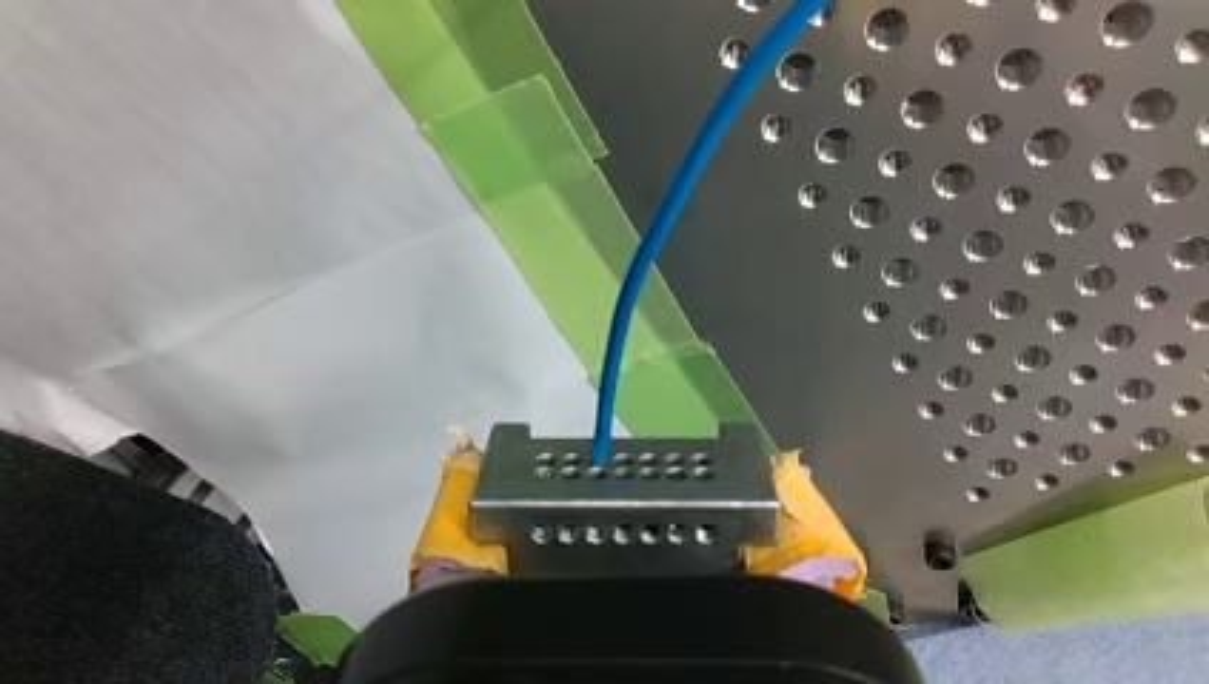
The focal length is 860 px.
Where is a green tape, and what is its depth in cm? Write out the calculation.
Pixel: (1113, 565)
Opposite edges: (1084, 516), (1096, 618)
Apparent size = √((1096 - 1084)² + (618 - 516)²) = 103 px
Actual size ≈ 3.3 cm
Depth = focal length × actual size / apparent size = 860 × 3.3 / 103 = 27.6 cm
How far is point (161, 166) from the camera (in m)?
0.27
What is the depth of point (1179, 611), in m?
0.26
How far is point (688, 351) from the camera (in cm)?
25.5
